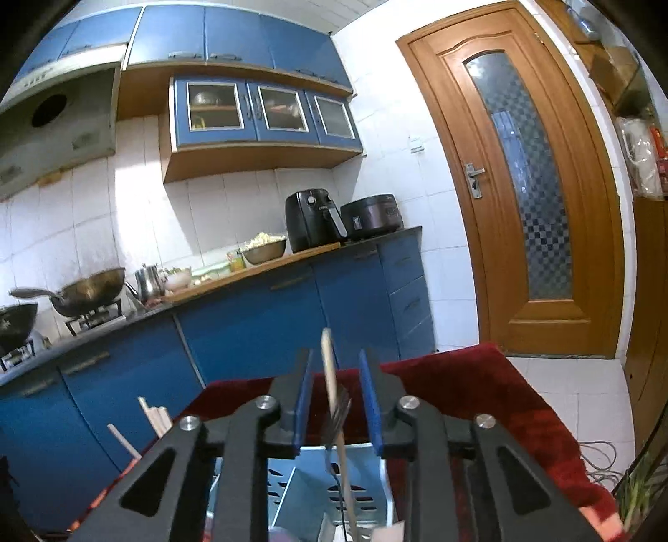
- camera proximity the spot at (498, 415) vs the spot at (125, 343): the spot at (498, 415)
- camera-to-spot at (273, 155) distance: 111.4 cm
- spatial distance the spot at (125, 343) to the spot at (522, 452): 69.9 cm
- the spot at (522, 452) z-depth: 4.6 cm
